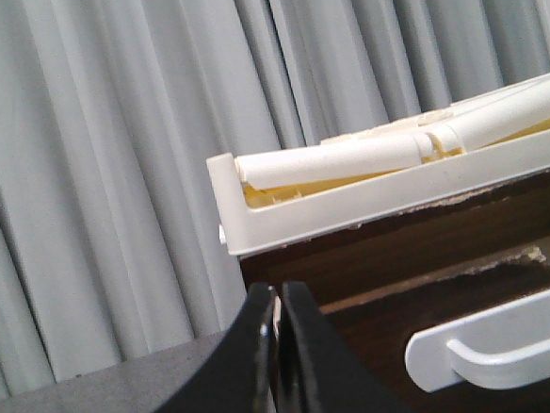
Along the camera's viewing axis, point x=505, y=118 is 0.344m out.
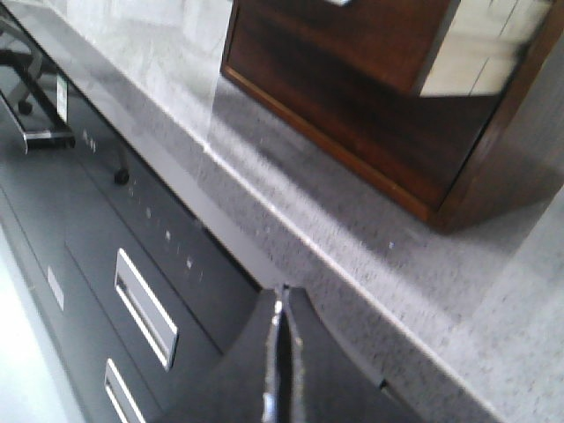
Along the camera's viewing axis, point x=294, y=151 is 0.403m out.
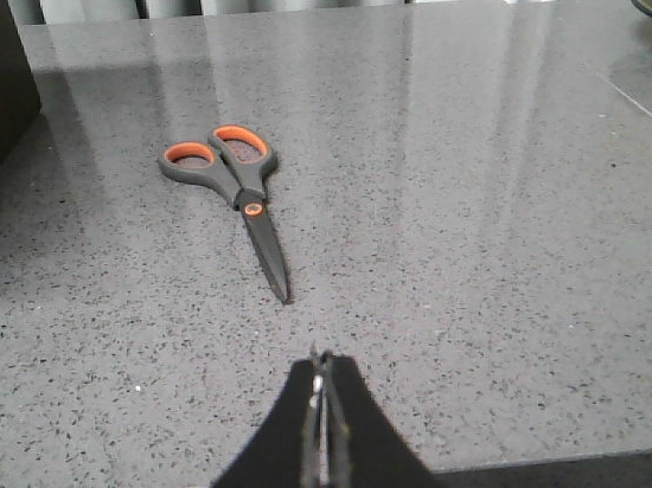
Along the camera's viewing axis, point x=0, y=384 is 0.266m out.
